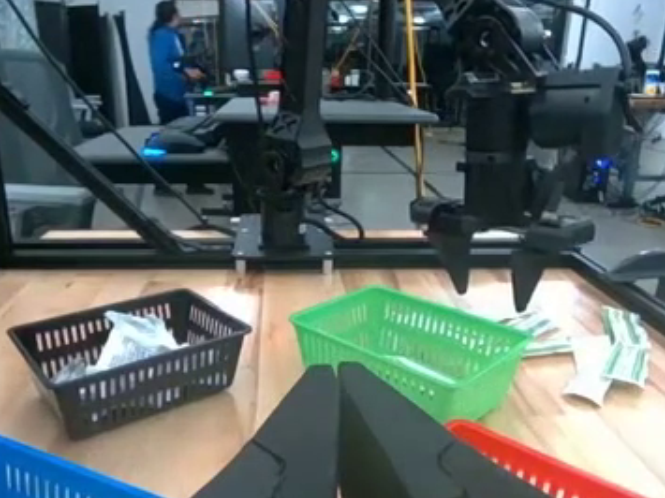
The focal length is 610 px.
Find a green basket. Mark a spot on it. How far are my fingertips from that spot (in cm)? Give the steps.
Where the fingertips would meet: pixel (344, 387), depth ~ 10.9 cm
Green basket: pixel (371, 326), depth ~ 54.2 cm
Forward = object depth - fingertip depth = 54.2 - 10.9 = 43.3 cm
Right of the fingertips ~ 6.6 cm
Down from the fingertips ~ 2.0 cm
Straight-line distance = sqrt(forward**2 + right**2 + down**2) = sqrt(43.3**2 + 6.6**2 + 2.0**2) = 43.8 cm
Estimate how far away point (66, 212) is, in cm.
133.7
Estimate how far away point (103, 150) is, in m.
1.298
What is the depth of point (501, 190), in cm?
56.0
